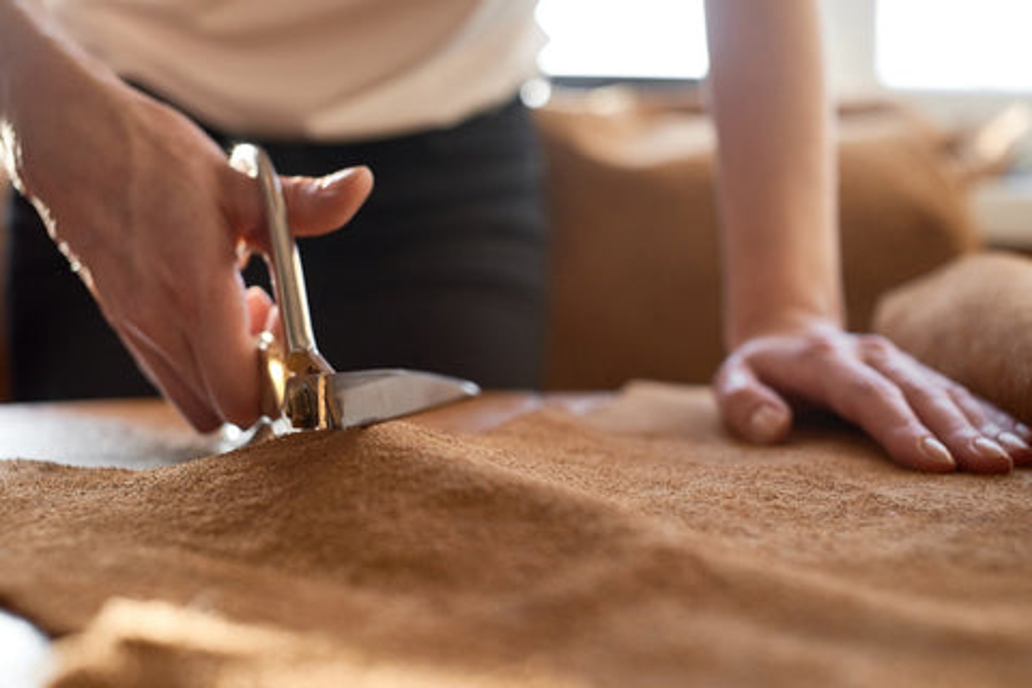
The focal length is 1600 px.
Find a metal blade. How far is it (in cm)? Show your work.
Location: (392, 394)
Opposite edges: (334, 398), (478, 388)
Apparent size = sqrt((478 - 334)^2 + (398 - 388)^2) = 144 px
Actual size: about 6.4 cm
Distance from the camera = focal length * actual size / apparent size = 1600 * 6.4 / 144 = 71.1 cm
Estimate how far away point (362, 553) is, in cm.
61.3
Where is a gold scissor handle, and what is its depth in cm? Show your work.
Location: (293, 306)
Opposite edges: (259, 147), (306, 426)
Apparent size = sqrt((306 - 259)^2 + (426 - 147)^2) = 283 px
Actual size: about 12.8 cm
Distance from the camera = focal length * actual size / apparent size = 1600 * 12.8 / 283 = 72.4 cm
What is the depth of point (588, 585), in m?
0.58
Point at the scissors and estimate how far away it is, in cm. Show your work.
Location: (302, 355)
Opposite edges: (231, 153), (375, 422)
Apparent size = sqrt((375 - 231)^2 + (422 - 153)^2) = 305 px
Actual size: about 13.7 cm
Distance from the camera = focal length * actual size / apparent size = 1600 * 13.7 / 305 = 71.9 cm
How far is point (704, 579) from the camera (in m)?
0.58
